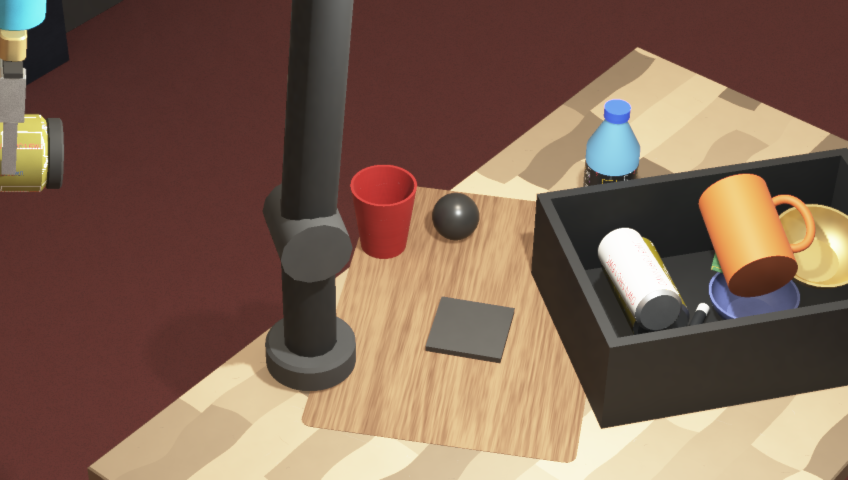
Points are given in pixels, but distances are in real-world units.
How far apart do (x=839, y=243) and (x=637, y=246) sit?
0.25 meters

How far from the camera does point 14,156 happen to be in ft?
5.75

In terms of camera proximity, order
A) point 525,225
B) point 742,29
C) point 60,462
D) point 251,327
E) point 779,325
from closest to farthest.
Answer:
point 779,325
point 525,225
point 60,462
point 251,327
point 742,29

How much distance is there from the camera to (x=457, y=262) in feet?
7.32

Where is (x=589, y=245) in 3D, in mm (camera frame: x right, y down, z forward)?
(192, 6, 2196)

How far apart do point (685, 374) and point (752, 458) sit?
0.11 m

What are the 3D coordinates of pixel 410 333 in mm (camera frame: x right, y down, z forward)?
(-15, 106, 2136)

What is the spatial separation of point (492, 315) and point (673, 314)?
23.0 centimetres

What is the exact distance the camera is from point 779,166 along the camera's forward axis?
2191 mm

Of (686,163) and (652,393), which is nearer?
(652,393)

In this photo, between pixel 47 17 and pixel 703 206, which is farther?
pixel 47 17

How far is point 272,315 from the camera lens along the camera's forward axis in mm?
3081

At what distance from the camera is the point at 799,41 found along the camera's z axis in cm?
371.1

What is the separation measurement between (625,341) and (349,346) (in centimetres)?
31.1

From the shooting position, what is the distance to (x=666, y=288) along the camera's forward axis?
200.6cm

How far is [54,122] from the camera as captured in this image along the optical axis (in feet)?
5.89

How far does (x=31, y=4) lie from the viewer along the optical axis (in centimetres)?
167.7
